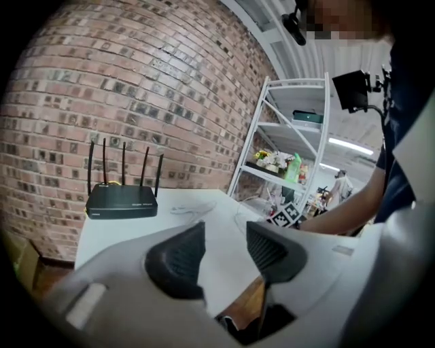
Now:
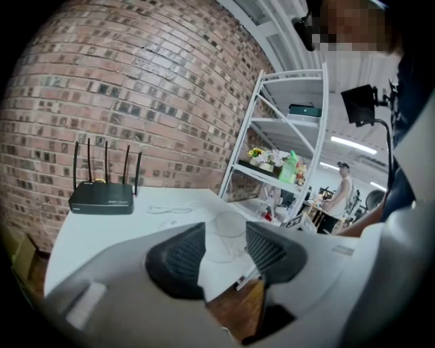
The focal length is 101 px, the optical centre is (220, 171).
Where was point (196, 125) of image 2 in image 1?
[210, 129]
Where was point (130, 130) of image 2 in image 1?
[148, 131]
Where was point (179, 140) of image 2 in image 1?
[194, 143]
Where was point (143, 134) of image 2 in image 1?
[160, 136]
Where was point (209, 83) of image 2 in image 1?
[221, 88]
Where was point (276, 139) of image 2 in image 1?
[279, 142]
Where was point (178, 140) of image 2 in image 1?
[193, 143]
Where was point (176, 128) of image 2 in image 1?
[192, 131]
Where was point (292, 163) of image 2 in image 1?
[296, 164]
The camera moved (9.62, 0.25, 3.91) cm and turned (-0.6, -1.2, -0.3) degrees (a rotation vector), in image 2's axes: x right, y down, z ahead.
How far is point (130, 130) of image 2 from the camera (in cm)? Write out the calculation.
Same point in image 1: (148, 131)
Lens distortion: too large to triangulate
Estimated depth ~ 38.0 cm
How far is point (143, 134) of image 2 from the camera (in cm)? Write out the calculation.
Same point in image 1: (160, 136)
Lens distortion: too large to triangulate
Estimated depth ~ 42.8 cm
